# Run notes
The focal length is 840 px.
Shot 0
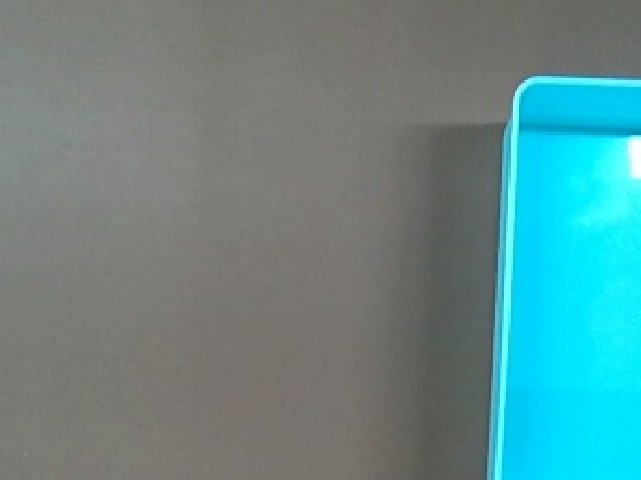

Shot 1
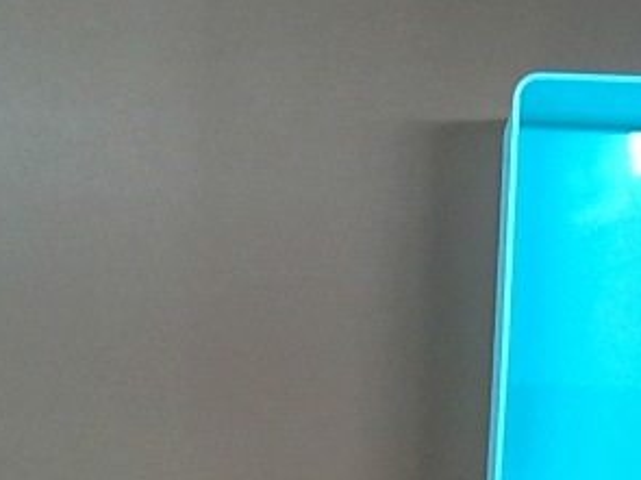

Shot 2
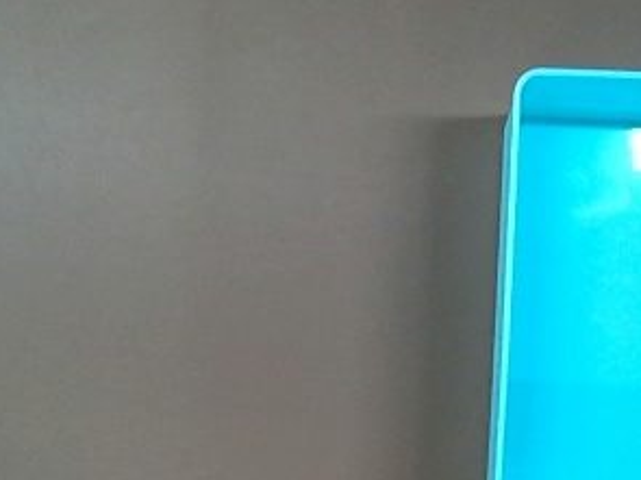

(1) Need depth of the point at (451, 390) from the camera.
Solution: roughly 59.0cm
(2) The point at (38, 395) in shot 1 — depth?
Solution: roughly 61.2cm
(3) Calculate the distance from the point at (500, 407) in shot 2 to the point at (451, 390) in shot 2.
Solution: roughly 9.9cm
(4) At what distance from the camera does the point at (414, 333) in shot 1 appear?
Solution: roughly 59.4cm
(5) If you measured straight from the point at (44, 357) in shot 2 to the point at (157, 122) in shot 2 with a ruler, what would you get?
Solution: roughly 18.6cm
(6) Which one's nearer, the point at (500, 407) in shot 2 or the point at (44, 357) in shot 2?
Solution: the point at (500, 407) in shot 2
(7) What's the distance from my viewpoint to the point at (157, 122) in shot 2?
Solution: roughly 61.0cm
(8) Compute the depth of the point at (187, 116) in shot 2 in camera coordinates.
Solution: roughly 60.8cm
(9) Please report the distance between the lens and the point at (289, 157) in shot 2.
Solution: roughly 60.2cm
